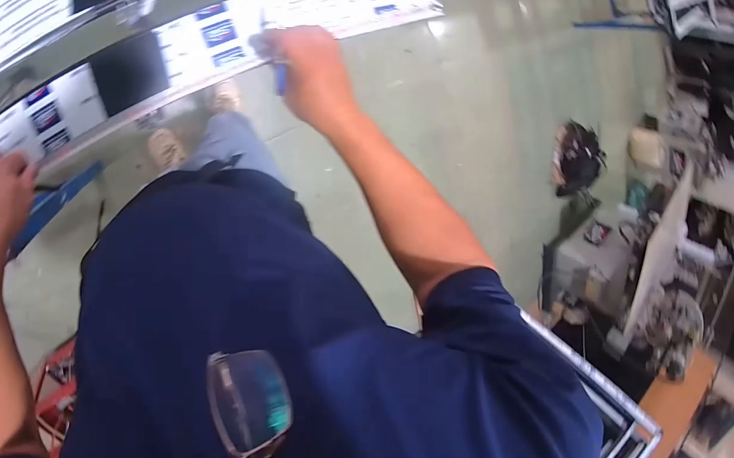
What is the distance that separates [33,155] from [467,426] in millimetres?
519

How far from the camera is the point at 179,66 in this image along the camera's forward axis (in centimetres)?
37.3

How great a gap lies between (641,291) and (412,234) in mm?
2216

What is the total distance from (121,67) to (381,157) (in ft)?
1.123

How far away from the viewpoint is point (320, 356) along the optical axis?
191 mm

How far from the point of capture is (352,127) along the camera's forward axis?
0.404 meters

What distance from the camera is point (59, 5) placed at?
0.256 metres

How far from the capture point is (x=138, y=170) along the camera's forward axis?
1.110 m

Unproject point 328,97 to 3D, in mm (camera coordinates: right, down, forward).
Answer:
(-40, -148, 390)

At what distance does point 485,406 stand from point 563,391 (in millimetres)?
64

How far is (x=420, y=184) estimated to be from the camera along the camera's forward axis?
41.2 cm

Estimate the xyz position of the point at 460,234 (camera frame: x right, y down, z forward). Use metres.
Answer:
(0.107, 0.007, 0.402)

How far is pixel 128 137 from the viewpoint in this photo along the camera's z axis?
1.065 metres

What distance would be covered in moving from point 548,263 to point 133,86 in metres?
2.914

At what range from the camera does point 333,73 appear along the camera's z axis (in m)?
0.393

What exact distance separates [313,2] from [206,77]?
185 millimetres

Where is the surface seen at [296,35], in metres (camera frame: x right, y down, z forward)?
(-0.073, -0.220, 0.366)

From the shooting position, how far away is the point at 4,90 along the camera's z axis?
0.752 metres
